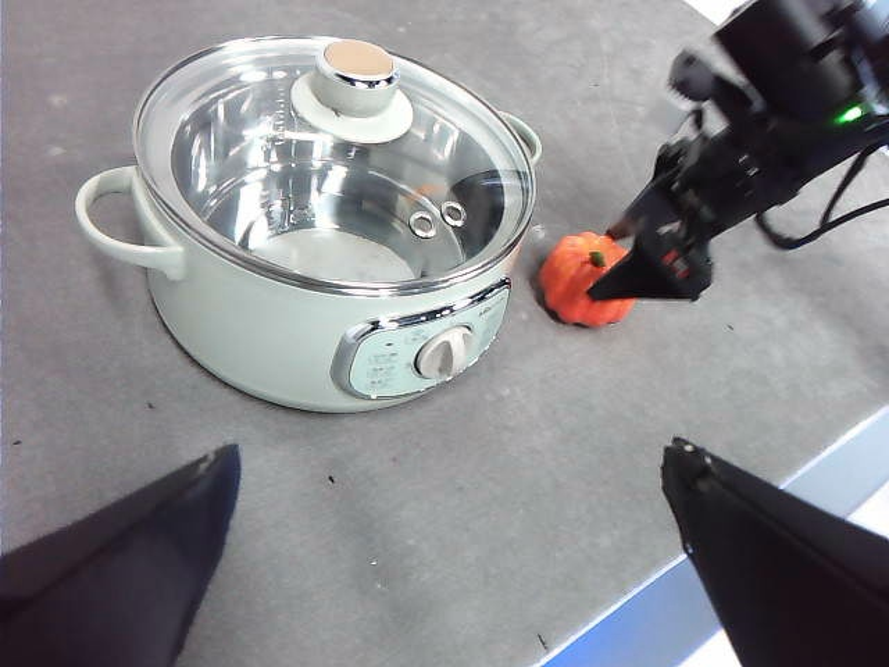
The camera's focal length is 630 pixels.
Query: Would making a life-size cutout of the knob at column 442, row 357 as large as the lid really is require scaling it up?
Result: Yes.
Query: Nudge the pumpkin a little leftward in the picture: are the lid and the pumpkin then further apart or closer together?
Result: Closer together.
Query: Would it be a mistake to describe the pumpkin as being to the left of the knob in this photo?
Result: Yes.
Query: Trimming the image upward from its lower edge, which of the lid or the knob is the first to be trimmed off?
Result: The knob.
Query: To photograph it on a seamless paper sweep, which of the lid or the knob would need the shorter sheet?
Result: The knob.
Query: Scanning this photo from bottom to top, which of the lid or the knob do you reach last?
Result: The lid.
